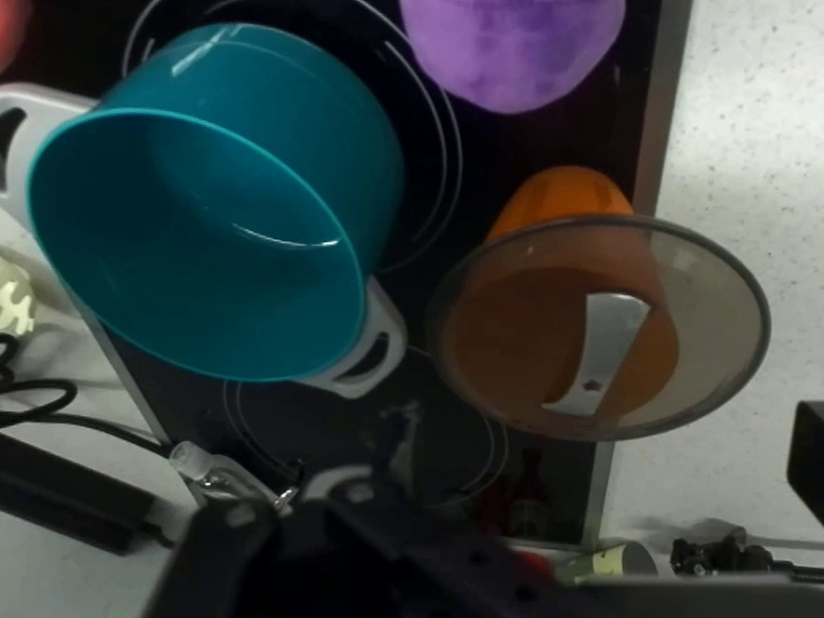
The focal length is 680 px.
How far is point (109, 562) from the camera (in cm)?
55.0
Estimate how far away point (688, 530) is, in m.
0.460
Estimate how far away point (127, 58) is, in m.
0.268
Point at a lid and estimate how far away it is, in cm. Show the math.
Location: (600, 322)
Opposite edges: (428, 327), (769, 327)
Span in pixels = 769 − 428 = 341 px
True span ≈ 11.0 cm
Distance = focal length × true span ÷ span in pixels = 680 × 11.0 ÷ 341 = 21.9 cm
